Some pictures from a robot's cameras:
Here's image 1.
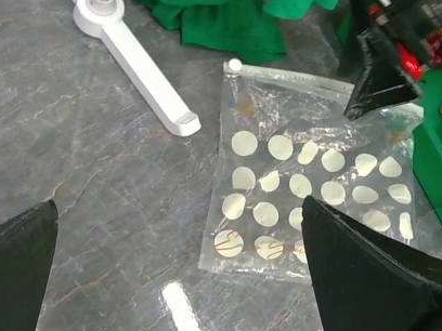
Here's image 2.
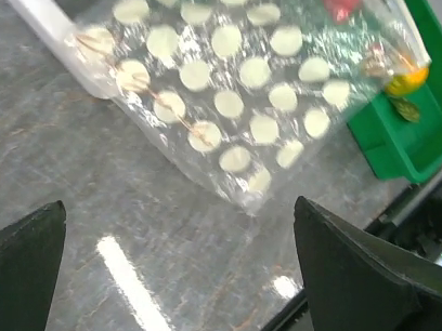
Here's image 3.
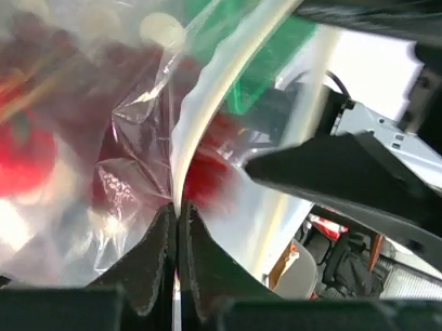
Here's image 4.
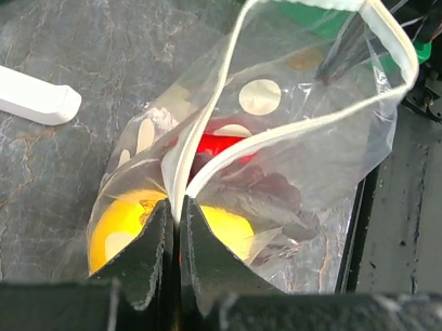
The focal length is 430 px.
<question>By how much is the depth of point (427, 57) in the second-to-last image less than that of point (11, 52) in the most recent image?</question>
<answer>15.8 centimetres.</answer>
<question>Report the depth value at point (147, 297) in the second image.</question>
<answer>40.2 centimetres.</answer>
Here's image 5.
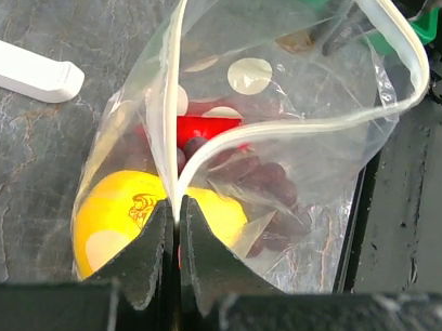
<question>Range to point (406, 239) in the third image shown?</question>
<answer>19.4 centimetres.</answer>
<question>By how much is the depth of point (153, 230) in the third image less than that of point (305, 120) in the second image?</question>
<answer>30.2 centimetres.</answer>
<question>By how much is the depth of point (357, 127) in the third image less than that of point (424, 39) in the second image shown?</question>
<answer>17.0 centimetres.</answer>
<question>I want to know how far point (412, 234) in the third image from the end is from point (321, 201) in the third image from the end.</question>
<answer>4.1 centimetres.</answer>
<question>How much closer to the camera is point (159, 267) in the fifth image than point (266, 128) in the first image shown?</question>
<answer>40.4 centimetres.</answer>
